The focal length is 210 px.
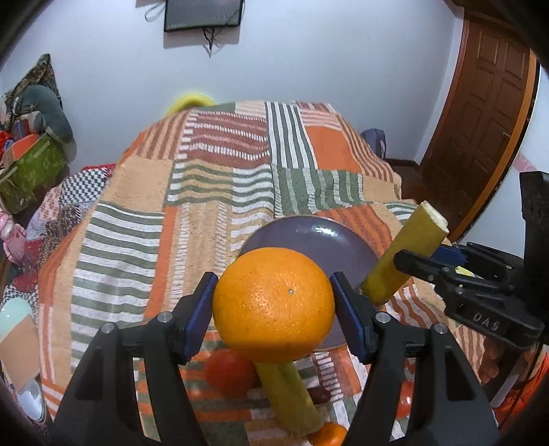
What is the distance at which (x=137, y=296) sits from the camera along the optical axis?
0.212 meters

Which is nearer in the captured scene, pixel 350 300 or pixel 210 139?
pixel 350 300

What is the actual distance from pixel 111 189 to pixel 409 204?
583 millimetres

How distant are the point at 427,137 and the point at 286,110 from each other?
1.942 metres

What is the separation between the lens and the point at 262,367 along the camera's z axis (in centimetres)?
15.1

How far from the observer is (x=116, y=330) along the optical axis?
0.055 metres

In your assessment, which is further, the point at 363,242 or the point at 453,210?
the point at 453,210

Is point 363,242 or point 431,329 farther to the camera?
point 363,242

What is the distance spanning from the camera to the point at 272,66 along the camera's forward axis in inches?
38.59

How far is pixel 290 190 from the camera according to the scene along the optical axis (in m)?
0.395

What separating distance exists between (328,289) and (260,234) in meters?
0.198

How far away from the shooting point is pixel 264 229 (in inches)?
11.55

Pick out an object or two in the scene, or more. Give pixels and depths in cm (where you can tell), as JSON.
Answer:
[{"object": "small orange fruit", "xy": [329, 436]}, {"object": "purple plate", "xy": [318, 236], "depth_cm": 29.7}, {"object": "striped patchwork quilt", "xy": [205, 191], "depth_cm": 33.5}, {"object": "dark red fruit", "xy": [320, 394], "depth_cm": 14.7}]

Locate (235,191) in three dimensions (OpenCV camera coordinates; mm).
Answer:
(-68, -53, 362)

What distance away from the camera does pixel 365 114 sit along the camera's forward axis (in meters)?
1.356

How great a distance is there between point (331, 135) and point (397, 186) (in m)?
0.229

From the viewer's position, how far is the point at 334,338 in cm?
19.8

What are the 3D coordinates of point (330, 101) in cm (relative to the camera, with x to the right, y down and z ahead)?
(37.6, -81.0, 122.8)
